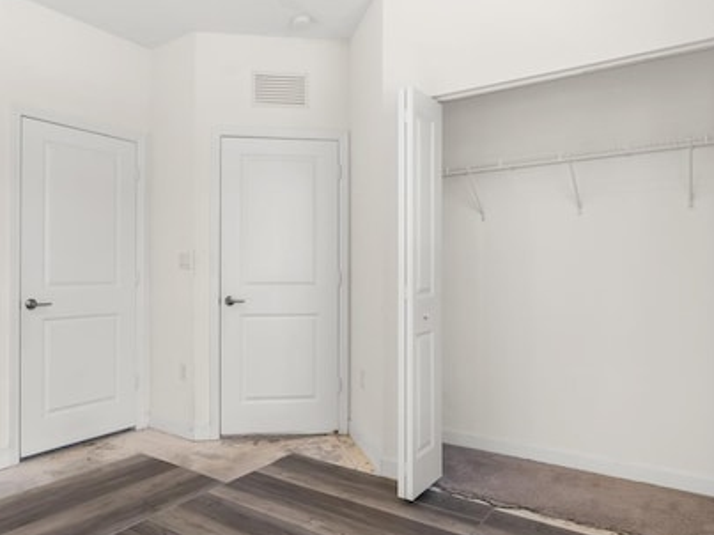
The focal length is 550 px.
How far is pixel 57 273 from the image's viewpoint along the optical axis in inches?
130

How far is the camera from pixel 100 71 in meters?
3.63

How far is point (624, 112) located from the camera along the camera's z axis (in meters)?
3.32

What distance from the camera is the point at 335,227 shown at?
394 cm

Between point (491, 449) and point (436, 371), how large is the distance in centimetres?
94

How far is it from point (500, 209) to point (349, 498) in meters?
1.98

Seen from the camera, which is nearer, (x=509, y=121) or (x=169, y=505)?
(x=169, y=505)

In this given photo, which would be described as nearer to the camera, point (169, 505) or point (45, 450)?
point (169, 505)

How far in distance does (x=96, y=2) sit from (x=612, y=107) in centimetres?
311

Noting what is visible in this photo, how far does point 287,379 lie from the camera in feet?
12.7

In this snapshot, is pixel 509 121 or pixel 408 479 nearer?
pixel 408 479

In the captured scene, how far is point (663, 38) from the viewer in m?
2.51

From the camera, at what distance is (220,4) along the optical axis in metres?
3.37

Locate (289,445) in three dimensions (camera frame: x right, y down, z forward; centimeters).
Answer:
(-46, 120, 363)

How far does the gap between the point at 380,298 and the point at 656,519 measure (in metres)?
1.72

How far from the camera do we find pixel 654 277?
324cm

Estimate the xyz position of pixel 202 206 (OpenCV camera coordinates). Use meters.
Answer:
(-1.08, -0.42, 3.74)

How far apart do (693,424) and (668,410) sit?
0.40 ft

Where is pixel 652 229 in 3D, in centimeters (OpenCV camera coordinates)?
(157, -20, 324)

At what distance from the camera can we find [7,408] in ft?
9.87

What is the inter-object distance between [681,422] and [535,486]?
837 mm
